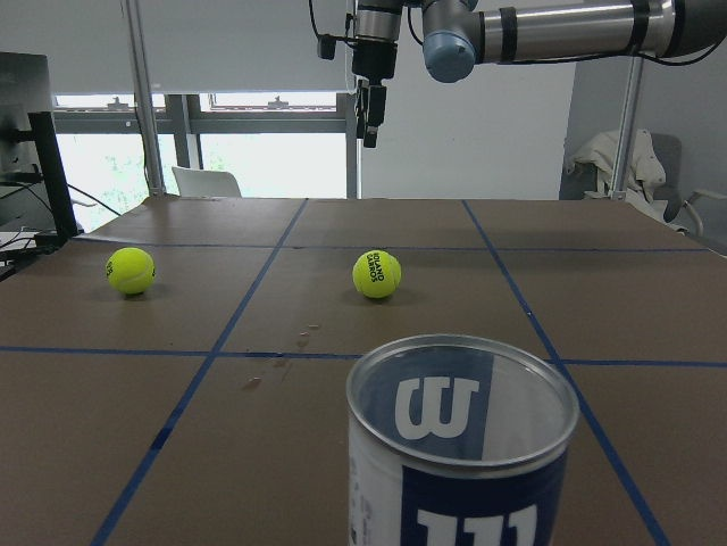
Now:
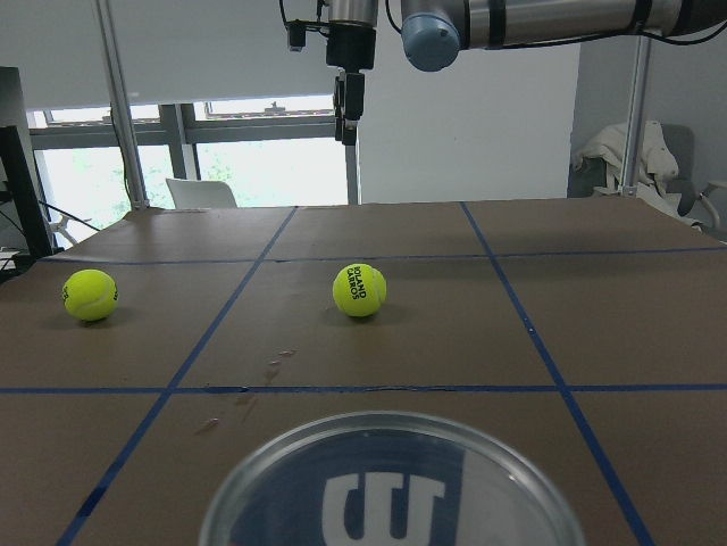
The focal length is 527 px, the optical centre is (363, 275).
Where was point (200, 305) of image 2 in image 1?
[229, 284]
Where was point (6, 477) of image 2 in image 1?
[82, 419]
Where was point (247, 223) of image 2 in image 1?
[262, 212]
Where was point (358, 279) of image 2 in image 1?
[377, 264]
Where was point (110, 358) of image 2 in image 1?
[155, 326]
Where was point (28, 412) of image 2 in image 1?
[90, 368]
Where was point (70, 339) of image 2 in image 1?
[115, 309]
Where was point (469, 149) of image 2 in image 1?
[467, 150]
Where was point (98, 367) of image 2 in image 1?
[145, 334]
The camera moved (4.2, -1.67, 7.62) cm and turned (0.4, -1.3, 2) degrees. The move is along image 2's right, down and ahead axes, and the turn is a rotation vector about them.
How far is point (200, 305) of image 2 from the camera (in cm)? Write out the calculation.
Match in image 1: (229, 284)
Lens distortion: small
Corrected for the turn = (229, 284) rotated by (-0.4, 1.3, -2) degrees = (242, 292)
Disparity in x = 242 − 200 = 42 px
Pixels from centre = 242 − 363 = -121 px
Depth = (focal length × move right − pixels from centre × move ahead) / disparity = (527 × 4.2 − (-121) × 7.62) / 42 = (2213.4 − (-922.02)) / 42 = 3135.42 / 42 = 74.7 cm
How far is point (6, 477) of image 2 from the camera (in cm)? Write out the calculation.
Match in image 1: (82, 419)
Lens distortion: small
Corrected for the turn = (82, 419) rotated by (-0.4, 1.3, -2) degrees = (102, 431)
Disparity in x = 102 − 6 = 96 px
Pixels from centre = 102 − 363 = -261 px
Depth = (focal length × move right − pixels from centre × move ahead) / disparity = (527 × 4.2 − (-261) × 7.62) / 96 = (2213.4 − (-1988.82)) / 96 = 4202.22 / 96 = 43.8 cm
